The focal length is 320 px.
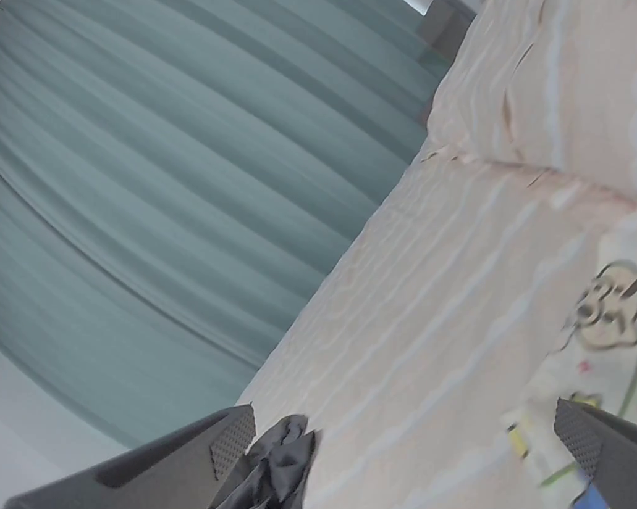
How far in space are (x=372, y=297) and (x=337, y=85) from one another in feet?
3.199

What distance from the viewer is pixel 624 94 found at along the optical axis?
0.390 feet

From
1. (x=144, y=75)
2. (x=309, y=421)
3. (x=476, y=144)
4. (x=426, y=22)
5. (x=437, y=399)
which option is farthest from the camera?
(x=144, y=75)

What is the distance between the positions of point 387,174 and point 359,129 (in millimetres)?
213

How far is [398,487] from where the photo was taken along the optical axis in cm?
21.5

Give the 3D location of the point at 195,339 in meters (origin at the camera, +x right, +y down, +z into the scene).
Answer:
(-0.655, 0.438, 1.657)

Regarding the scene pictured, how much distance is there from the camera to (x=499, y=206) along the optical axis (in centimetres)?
30.3

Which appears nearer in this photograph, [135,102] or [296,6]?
[296,6]

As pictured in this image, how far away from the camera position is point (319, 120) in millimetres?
1228

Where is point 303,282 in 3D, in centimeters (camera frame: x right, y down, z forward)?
(-6.8, 12.5, 146.2)

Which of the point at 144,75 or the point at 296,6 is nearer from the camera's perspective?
the point at 296,6

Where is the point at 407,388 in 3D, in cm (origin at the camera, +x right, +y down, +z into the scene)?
(8.2, 13.0, 28.7)

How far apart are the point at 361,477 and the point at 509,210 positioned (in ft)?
0.998

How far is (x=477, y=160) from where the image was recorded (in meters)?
0.427

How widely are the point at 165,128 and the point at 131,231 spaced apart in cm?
51.5

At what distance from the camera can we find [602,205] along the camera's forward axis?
0.167 m

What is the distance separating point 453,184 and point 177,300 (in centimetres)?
149.3

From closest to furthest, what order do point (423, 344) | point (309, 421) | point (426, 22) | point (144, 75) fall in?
1. point (423, 344)
2. point (309, 421)
3. point (426, 22)
4. point (144, 75)

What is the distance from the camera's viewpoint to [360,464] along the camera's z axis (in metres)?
0.285

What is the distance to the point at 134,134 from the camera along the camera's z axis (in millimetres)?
1327

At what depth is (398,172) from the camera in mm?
1265

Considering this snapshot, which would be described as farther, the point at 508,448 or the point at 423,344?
the point at 423,344

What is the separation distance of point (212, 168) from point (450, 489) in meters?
1.386
